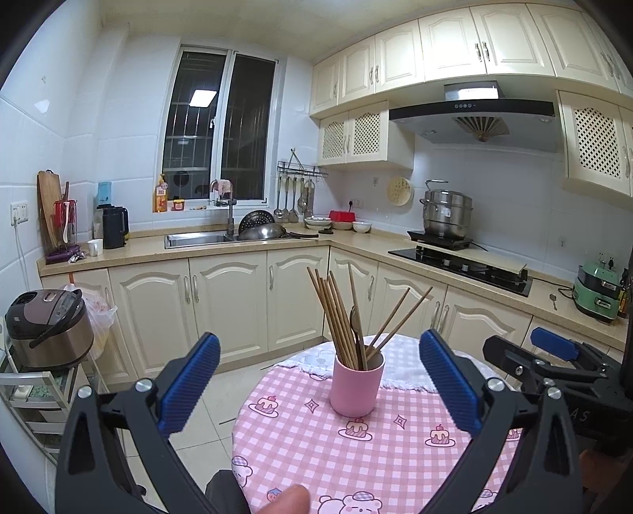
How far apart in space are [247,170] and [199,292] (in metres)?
1.086

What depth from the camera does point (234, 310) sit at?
1275mm

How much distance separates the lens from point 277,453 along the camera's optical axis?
27.2 cm

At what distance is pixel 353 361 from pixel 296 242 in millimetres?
1075

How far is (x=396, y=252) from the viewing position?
1.271 metres

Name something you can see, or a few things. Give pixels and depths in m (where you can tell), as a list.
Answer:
- pink checked cloth (356,455): 0.277 m
- pink cup (357,384): 0.335 m
- rice cooker (46,328)

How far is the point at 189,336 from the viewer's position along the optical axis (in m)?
1.146

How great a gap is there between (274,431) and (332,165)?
1.915 metres

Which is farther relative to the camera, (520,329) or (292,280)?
(292,280)

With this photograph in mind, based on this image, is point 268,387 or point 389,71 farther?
point 389,71

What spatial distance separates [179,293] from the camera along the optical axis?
1.061 m

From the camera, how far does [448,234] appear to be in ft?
3.742

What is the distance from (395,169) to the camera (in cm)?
167.4

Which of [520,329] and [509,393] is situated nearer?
[509,393]

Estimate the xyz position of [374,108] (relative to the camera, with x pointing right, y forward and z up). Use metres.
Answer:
(0.380, 1.399, 1.079)

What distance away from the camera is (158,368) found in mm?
1060

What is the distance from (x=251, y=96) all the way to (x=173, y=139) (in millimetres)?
711

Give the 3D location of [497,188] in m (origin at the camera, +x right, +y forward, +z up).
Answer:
(1.071, 1.116, 0.459)
